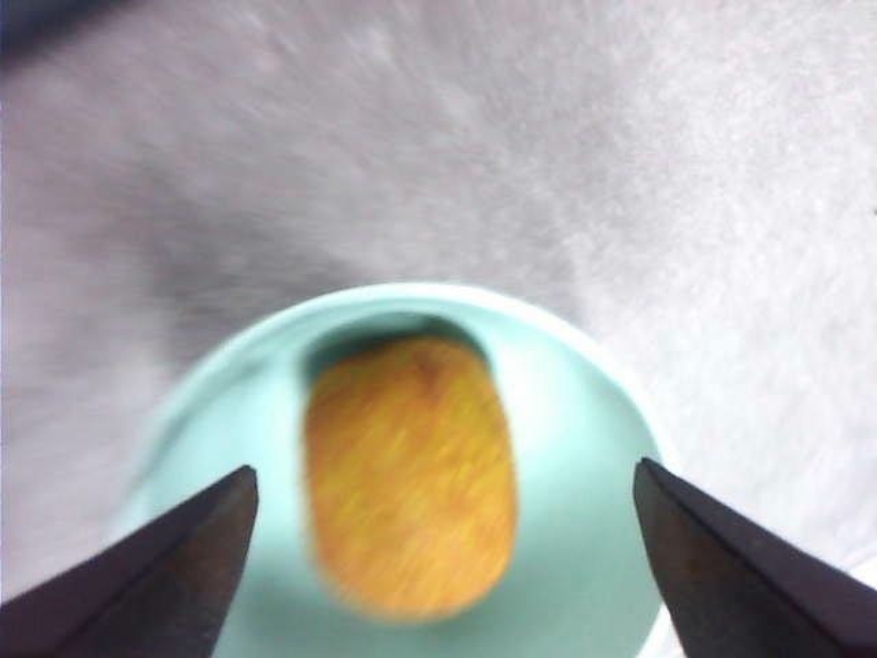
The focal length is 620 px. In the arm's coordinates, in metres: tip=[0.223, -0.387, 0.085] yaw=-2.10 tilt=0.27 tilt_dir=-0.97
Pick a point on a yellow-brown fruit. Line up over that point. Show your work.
Yellow-brown fruit: pixel (413, 473)
Spot straight below the gripper: (442, 448)
Gap right in the image ≈ -0.007 m
Gap up in the image ≈ -0.006 m
Image right, in the arm's axes = (cos(yaw), sin(yaw)) = (cos(-2.10), sin(-2.10)) = (-0.505, -0.863)
Image up, in the arm's axes = (-sin(yaw), cos(yaw)) = (0.863, -0.505)
Move = gap right × image right + gap up × image up = -0.007 × (-0.505, -0.863) + (-0.006) × (0.863, -0.505) = (-0.002, 0.009) m
Target = tip + move = (0.223, -0.387) + (-0.002, 0.009) = (0.221, -0.378) m
Distance to move = √((-0.002)² + 0.009²) = 0.009 m
Lined up already (within 0.02 m)? 0.009 < 0.02, so yes
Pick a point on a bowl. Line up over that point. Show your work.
Bowl: pixel (589, 550)
Spot straight below the gripper: (442, 448)
Gap right in the image ≈ 0.050 m
Gap up in the image ≈ -0.048 m
Image right, in the arm's axes = (cos(yaw), sin(yaw)) = (cos(-2.10), sin(-2.10)) = (-0.505, -0.863)
Image up, in the arm's axes = (-sin(yaw), cos(yaw)) = (0.863, -0.505)
Move = gap right × image right + gap up × image up = 0.050 × (-0.505, -0.863) + (-0.048) × (0.863, -0.505) = (-0.067, -0.019) m
Target = tip + move = (0.223, -0.387) + (-0.067, -0.019) = (0.156, -0.406) m
Distance to move = √((-0.067)² + (-0.019)²) = 0.070 m
Lined up already (within 0.02 m)? 0.070 ≥ 0.02, so no
